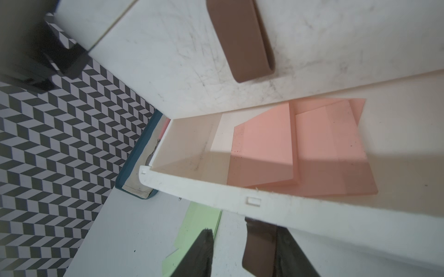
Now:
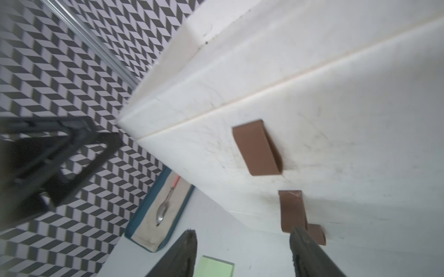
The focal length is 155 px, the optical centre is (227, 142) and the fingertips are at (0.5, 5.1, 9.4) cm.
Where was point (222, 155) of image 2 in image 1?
[199, 62]
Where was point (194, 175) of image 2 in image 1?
[171, 103]
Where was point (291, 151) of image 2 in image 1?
[286, 39]
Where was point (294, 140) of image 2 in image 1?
[290, 13]
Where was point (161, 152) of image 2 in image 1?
[125, 69]
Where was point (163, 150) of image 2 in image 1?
[127, 66]
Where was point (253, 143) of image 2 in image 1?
[238, 28]
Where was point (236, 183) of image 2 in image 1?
[221, 109]
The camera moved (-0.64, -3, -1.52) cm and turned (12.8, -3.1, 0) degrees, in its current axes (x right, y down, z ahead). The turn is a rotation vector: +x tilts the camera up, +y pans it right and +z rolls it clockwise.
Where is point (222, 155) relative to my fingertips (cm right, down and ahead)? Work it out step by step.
Same point in image 1: (199, 62)
Lens distortion: small, but non-square pixels can throw off triangulation
Estimated depth ≈ 11.5 cm
Right of the camera = (x - centre x) * depth / focal length = (222 - 227) * 11.5 / 155 = -0.4 cm
Down from the camera = (y - centre y) * depth / focal length = (155 - 142) * 11.5 / 155 = 1.0 cm
From the fingertips = (right, down, depth) - fingertips = (-0.4, 1.0, 11.5) - (0.5, 5.1, 9.4) = (-0.9, -4.1, 2.1) cm
Between the fingers? no
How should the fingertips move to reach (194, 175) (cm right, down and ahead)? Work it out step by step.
Same point in image 1: (171, 103)
Lens distortion: small, but non-square pixels can throw off triangulation
Estimated depth ≈ 15.8 cm
Right of the camera ≈ -3.4 cm
Down from the camera ≈ 3.1 cm
From the fingertips = (right, down, depth) - fingertips = (-3.4, 3.1, 15.8) - (0.5, 5.1, 9.4) = (-3.9, -2.0, 6.4) cm
Between the fingers? no
